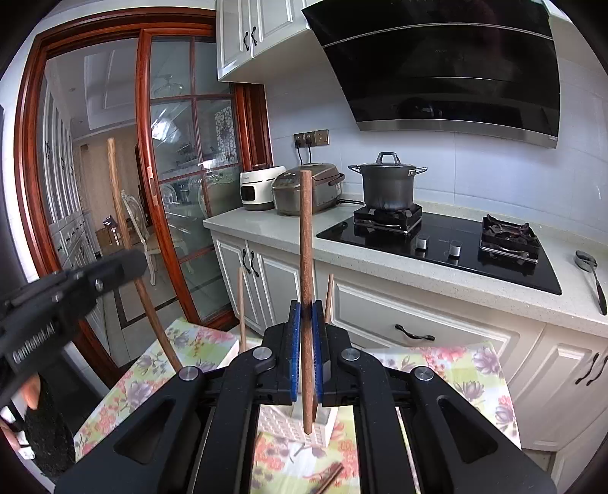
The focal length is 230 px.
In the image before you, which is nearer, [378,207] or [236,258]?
[378,207]

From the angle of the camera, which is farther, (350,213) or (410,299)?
(350,213)

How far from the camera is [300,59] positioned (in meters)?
0.917

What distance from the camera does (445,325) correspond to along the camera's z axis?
523mm

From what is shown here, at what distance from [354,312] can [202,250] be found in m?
1.118

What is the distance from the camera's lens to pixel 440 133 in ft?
2.610

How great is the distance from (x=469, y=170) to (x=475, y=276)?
1.923ft

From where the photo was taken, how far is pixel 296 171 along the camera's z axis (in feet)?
3.407

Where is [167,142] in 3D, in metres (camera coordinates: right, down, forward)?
(-0.800, -0.633, 1.084)

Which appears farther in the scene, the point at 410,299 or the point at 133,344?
the point at 133,344

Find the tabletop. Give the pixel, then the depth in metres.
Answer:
[483, 371], 0.316 metres

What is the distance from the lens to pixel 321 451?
25.4 cm

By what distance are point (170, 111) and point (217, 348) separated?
1.321 meters

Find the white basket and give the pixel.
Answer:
(300,428)

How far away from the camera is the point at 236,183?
154.7 cm

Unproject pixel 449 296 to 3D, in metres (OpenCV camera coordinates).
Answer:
(0.349, 0.111, 0.484)

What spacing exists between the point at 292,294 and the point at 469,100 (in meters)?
1.027

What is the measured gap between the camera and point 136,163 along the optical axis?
13.755ft

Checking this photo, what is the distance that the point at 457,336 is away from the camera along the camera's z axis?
19.86 inches
